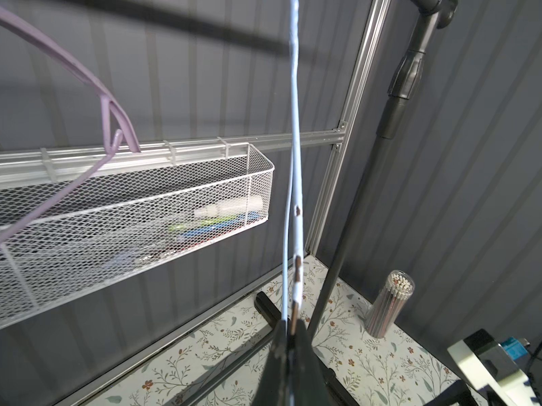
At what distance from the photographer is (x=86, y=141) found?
12.83 inches

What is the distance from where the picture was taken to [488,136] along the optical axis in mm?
459

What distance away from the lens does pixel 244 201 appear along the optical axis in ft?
1.45

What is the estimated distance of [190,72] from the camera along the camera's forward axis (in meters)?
0.36

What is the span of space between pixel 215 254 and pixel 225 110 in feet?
1.10

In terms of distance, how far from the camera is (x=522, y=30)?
15.47 inches

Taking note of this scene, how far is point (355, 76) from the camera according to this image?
24.65 inches

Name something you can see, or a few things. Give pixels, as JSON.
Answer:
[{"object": "hanger wires", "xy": [294, 158]}]

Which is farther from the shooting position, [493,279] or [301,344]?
[493,279]

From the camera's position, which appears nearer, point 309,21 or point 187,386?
point 309,21

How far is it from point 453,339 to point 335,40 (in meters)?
0.82

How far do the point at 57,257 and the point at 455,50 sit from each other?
0.78m

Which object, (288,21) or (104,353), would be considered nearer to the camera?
(288,21)

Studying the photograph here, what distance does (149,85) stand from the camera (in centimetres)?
34.0

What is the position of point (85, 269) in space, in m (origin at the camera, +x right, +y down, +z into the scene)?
(-0.221, 0.075, 0.293)

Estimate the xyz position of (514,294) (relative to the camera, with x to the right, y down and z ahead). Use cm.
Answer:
(56.9, 20.1, 48.5)

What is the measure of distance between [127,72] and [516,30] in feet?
2.24

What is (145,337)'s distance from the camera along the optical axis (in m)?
0.57
